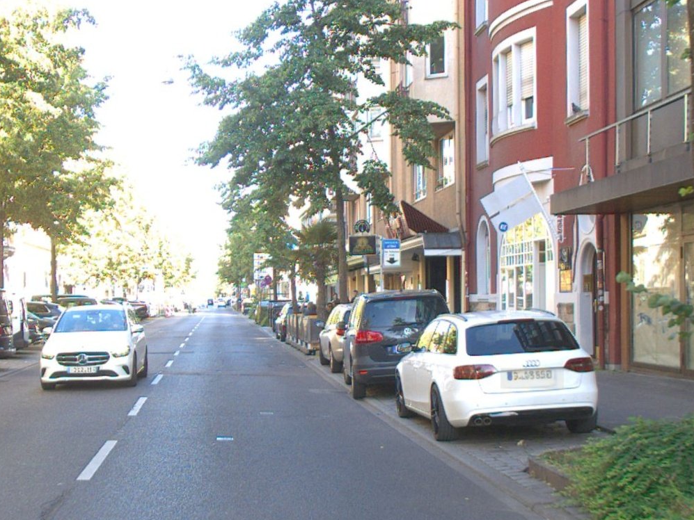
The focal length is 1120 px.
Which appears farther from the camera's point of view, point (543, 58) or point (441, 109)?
point (441, 109)

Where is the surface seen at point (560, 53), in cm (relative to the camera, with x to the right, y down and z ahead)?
(456, -422, 2474)

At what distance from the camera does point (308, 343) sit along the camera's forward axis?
109ft

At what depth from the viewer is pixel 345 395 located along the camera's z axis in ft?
62.8

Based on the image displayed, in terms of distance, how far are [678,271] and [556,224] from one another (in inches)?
237

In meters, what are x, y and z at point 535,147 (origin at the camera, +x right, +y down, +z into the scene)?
(4.21, -2.39, 25.73)

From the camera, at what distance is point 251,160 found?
1170 inches

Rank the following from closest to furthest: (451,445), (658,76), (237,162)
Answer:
(451,445)
(658,76)
(237,162)

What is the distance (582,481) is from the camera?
806 centimetres

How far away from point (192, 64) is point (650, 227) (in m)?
14.7

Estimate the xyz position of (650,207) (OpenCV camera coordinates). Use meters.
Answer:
(5.27, -0.86, 20.12)

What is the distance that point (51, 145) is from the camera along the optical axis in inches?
1509

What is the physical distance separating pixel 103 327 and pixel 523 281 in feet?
33.2

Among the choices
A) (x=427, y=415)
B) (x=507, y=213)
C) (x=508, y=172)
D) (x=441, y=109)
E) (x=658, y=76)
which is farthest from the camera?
(x=441, y=109)

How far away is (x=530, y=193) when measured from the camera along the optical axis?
2437cm

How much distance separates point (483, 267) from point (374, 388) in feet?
42.8

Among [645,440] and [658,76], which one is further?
[658,76]

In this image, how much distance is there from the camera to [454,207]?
34690mm

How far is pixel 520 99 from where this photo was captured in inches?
1049

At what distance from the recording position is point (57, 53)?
2155cm

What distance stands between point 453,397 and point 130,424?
4331 millimetres

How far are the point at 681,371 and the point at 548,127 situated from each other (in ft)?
28.0
